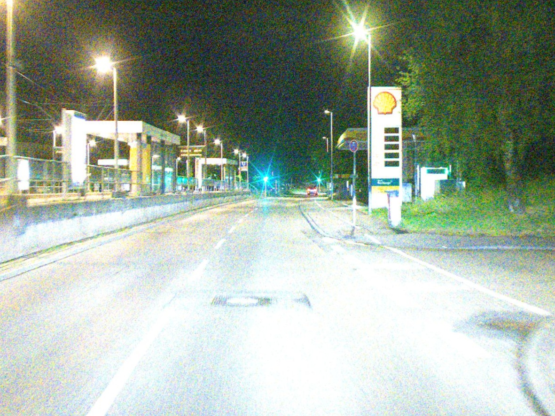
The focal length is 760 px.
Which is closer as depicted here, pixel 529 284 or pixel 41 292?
pixel 41 292

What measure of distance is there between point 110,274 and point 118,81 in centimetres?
1283

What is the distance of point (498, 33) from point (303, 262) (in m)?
9.40

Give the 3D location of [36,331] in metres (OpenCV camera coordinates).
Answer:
(-2.43, 1.18, 7.69)

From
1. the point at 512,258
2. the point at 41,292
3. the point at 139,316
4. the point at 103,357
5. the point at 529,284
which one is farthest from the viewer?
the point at 512,258

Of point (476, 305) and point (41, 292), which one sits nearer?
point (476, 305)

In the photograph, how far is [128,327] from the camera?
7904mm

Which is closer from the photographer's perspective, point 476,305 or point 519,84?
point 476,305

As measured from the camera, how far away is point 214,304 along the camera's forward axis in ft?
31.1

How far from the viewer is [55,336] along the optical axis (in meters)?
7.53

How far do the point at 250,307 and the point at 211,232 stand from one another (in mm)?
14239

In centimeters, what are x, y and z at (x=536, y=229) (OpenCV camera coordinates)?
(700, 56, 2055)

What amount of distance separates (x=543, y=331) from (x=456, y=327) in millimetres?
880

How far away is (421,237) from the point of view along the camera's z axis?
69.5 ft

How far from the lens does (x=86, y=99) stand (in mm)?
40981

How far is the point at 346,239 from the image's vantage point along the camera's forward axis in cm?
2188

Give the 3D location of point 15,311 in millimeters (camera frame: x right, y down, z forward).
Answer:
(-3078, 1150, 8944)

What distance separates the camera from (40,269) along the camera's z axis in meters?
13.0

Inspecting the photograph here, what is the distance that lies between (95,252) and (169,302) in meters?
6.92

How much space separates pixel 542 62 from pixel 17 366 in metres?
18.2

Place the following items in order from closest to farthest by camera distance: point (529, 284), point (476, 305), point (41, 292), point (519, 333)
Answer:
point (519, 333)
point (476, 305)
point (41, 292)
point (529, 284)

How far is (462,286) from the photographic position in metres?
11.5

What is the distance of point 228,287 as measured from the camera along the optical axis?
36.7 ft
